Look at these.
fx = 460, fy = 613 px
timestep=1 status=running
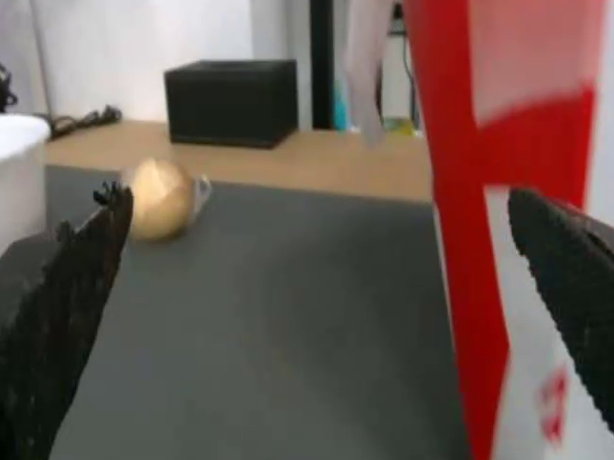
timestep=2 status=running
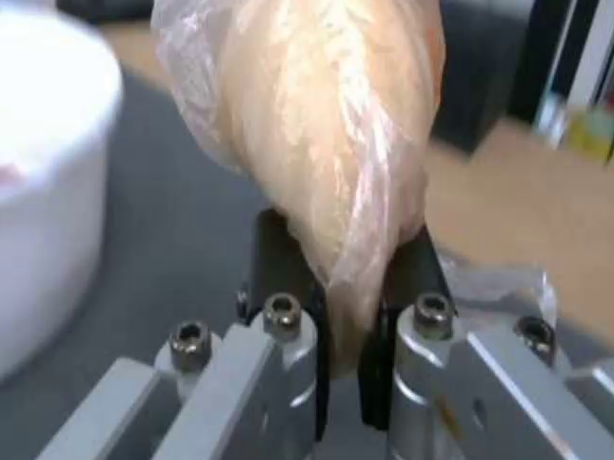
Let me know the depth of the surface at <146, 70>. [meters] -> 0.523
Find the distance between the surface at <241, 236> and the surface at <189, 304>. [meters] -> 0.063
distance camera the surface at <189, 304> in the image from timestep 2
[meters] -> 0.289
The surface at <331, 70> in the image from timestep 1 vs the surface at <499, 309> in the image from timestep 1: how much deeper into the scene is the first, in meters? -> 0.786
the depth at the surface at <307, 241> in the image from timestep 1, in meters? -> 0.493
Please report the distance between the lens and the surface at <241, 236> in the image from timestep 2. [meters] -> 0.337
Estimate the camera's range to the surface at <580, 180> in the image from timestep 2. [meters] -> 0.455
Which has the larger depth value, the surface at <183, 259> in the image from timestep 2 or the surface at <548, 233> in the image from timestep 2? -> surface at <548, 233> in the image from timestep 2
